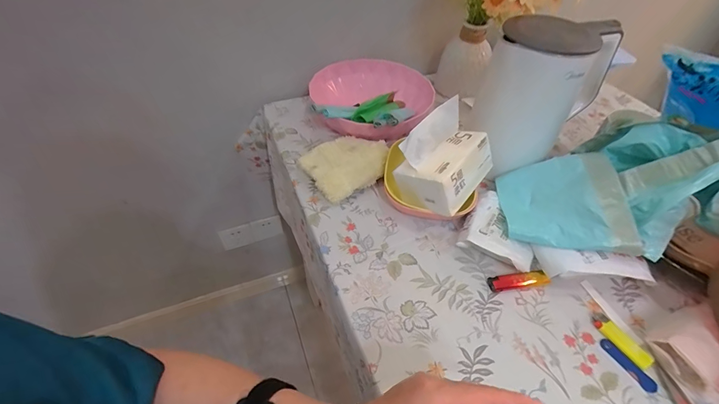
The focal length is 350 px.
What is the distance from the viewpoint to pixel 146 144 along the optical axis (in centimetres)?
70.0

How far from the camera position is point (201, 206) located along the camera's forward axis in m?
0.891

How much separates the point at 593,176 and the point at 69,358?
58.6 cm

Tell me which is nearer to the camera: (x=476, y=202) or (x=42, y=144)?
(x=476, y=202)

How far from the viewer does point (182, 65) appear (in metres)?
0.620

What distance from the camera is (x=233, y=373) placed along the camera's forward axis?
0.308 meters

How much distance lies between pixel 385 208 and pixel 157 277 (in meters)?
0.838

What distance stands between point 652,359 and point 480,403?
0.932 ft

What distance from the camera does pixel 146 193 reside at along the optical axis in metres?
0.828

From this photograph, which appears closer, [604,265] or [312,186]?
[604,265]

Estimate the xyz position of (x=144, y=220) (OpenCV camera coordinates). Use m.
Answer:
(-0.556, 0.047, 0.892)

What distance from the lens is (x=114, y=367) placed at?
0.269 meters

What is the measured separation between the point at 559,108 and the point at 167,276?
42.62 inches

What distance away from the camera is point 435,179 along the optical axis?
0.455 m

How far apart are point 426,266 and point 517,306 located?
0.398ft

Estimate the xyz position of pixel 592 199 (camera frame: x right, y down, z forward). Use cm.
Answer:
(30.7, -0.3, 45.6)

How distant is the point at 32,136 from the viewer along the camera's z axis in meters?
0.669

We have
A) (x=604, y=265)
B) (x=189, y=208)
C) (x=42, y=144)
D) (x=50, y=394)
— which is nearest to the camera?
(x=50, y=394)

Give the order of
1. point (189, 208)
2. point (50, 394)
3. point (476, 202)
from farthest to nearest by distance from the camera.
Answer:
1. point (189, 208)
2. point (476, 202)
3. point (50, 394)

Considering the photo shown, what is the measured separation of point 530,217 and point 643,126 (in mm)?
191

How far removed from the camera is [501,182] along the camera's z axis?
540 millimetres

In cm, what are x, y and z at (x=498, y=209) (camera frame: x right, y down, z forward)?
(20.2, 1.1, 50.1)
